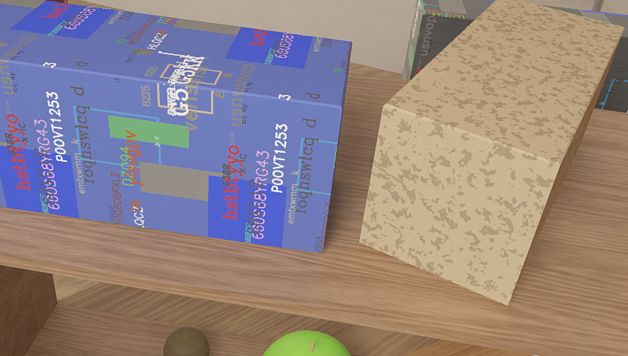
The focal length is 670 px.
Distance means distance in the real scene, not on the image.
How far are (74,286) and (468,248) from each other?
160.7cm

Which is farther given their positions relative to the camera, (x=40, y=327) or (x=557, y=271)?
(x=40, y=327)

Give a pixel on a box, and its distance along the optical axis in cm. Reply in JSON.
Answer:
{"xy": [486, 144], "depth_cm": 25.4}

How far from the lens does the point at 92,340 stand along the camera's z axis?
0.60m

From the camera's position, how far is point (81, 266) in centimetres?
28.1

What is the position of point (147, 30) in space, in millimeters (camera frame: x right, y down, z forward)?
(-75, -66, 298)

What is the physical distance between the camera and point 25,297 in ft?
1.86

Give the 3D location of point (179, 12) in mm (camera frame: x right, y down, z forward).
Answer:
(-632, -778, 3128)

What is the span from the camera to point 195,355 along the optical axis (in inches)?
22.13

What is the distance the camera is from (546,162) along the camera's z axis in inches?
9.67

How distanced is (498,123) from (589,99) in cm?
5.5

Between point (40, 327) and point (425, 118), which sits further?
point (40, 327)

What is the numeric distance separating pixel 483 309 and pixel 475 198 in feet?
0.17

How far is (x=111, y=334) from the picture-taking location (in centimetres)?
61.0

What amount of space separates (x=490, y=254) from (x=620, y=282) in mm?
75

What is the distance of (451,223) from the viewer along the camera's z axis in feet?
0.92

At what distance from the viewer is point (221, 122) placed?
268mm

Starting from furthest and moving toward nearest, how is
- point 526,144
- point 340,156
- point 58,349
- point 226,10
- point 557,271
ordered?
point 226,10, point 58,349, point 340,156, point 557,271, point 526,144
